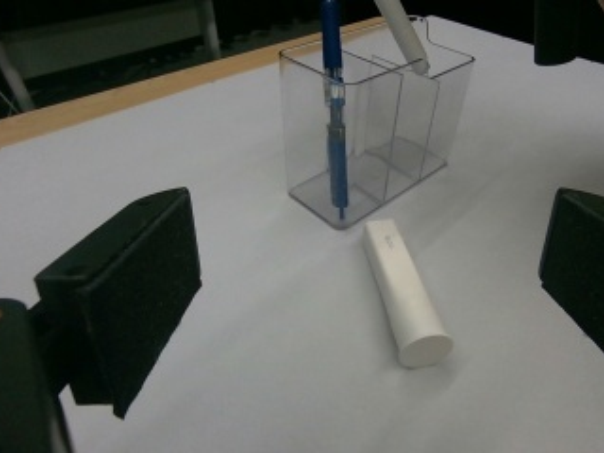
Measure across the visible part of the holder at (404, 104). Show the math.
True span ≈ 12.2 cm
Edge pixels: (374, 27), (385, 203)
Span in pixels = √((385 − 374)² + (203 − 27)²) = 176 px
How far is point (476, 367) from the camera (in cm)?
20.5
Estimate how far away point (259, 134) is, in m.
0.37
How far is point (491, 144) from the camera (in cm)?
36.6
